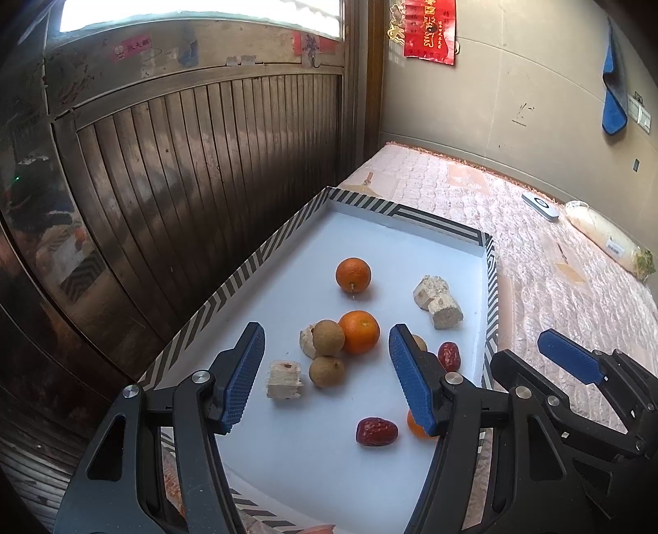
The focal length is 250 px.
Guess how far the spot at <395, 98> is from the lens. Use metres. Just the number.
0.671
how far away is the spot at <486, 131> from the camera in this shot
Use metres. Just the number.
0.597
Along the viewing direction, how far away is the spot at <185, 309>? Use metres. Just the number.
0.320
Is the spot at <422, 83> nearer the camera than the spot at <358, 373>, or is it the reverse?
spot at <358, 373>
